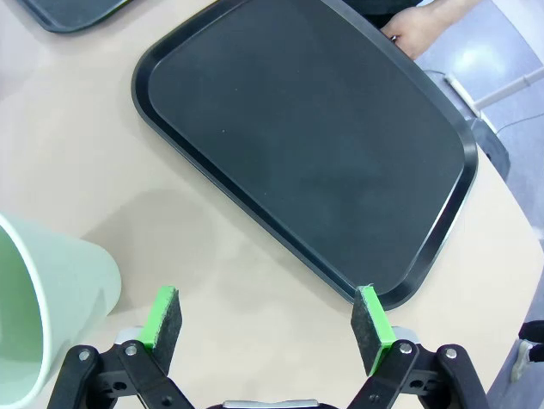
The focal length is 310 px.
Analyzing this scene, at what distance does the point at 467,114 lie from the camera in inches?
53.42

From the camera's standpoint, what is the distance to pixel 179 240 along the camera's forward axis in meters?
0.25

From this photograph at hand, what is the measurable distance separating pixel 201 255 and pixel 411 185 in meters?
0.22

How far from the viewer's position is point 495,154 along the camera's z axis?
96.9cm

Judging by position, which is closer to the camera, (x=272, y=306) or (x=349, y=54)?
(x=272, y=306)

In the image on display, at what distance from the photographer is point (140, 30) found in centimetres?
26.6

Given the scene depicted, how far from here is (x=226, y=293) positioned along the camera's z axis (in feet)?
0.83

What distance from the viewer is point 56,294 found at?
0.10 m

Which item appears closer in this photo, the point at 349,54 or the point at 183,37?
the point at 183,37

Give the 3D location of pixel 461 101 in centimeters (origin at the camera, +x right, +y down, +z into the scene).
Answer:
(99.7, -54.8, 136.0)

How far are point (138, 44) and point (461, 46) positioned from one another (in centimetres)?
187.5

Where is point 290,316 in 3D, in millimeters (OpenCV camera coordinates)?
(17, 99, 263)

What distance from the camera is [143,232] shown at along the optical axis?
24.5 centimetres

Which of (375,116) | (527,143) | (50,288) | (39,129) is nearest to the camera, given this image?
(50,288)

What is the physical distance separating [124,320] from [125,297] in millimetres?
21

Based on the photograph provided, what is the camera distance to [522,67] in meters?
1.60

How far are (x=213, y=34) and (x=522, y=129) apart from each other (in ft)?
6.94

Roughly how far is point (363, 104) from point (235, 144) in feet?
0.47

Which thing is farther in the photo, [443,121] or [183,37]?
[443,121]

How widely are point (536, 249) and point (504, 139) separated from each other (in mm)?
1512

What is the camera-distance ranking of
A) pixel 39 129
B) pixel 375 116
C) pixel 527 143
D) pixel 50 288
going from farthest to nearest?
1. pixel 527 143
2. pixel 375 116
3. pixel 39 129
4. pixel 50 288

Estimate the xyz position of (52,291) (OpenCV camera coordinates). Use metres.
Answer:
(-0.084, 0.033, 0.095)

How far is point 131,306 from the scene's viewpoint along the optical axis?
235mm
